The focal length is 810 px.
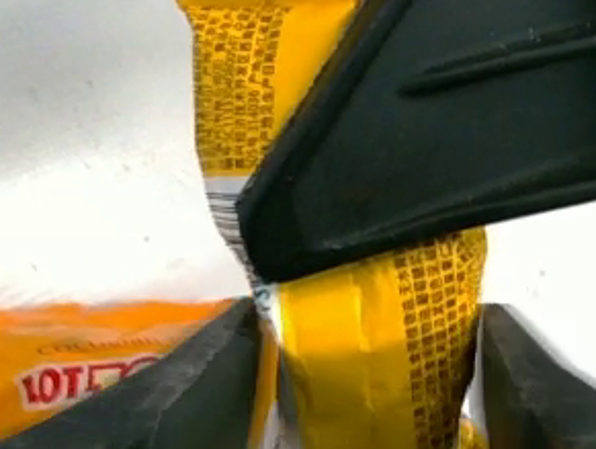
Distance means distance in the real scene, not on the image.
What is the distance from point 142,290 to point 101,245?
0.079 feet

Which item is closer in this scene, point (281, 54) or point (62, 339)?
point (281, 54)

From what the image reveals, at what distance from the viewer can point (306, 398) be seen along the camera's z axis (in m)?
0.135

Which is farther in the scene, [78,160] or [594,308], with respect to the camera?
[594,308]

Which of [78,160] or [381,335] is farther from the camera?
[78,160]

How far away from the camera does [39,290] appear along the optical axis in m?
0.313

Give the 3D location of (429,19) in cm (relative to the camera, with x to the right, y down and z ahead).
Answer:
(1.9, -3.0, 11.6)

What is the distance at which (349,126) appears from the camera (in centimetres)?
11.8

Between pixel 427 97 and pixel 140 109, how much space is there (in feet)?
0.833

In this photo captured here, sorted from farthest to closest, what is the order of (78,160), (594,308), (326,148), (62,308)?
(594,308) → (78,160) → (62,308) → (326,148)

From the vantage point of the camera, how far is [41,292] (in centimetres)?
31.3

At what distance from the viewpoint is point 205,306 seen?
12.69 inches

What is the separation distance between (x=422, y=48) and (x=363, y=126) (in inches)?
0.57

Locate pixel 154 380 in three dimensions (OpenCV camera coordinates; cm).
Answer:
(-1.8, 2.0, 10.5)

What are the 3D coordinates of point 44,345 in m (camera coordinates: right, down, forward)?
(-0.075, 0.036, 0.251)

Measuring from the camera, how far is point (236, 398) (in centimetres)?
12.9

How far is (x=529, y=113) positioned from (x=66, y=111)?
9.91 inches

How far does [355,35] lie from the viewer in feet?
0.381

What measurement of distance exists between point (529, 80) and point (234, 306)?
62mm

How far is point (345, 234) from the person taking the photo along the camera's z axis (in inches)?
4.79

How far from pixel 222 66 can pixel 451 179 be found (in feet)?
0.140

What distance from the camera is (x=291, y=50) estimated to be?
0.134 meters

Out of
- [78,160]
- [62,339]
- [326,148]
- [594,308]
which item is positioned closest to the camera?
[326,148]
